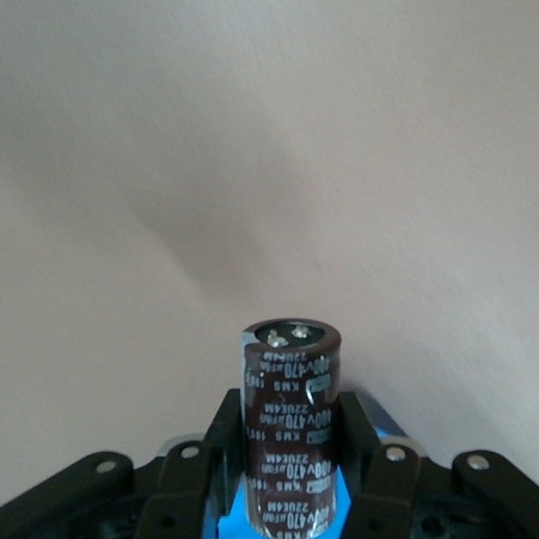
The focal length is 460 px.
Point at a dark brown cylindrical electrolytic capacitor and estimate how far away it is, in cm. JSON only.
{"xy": [291, 354], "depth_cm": 12.4}
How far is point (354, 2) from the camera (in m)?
0.22
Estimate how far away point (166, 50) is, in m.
0.23
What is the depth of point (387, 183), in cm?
24.1
